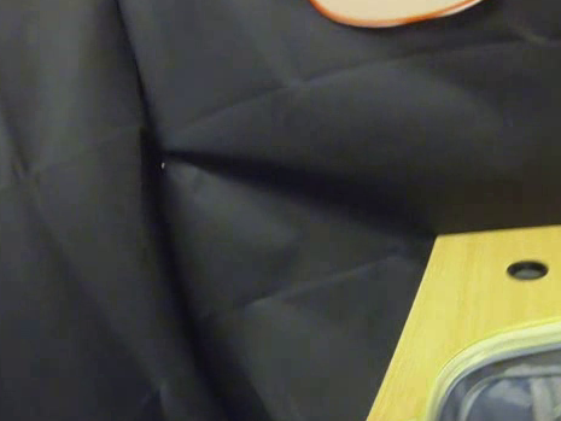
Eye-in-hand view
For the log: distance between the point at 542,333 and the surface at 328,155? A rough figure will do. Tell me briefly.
0.44 meters

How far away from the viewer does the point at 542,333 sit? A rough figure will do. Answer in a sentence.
The camera is 0.21 meters from the point at 542,333.

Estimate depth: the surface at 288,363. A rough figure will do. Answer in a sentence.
It's roughly 0.72 meters from the lens.

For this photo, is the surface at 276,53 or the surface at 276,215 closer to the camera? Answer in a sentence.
The closer one is the surface at 276,53.

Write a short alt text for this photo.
A creased black covering beside the corner of a light wooden surface with a small dark round hole in it.

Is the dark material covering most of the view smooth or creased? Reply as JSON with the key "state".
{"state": "creased"}

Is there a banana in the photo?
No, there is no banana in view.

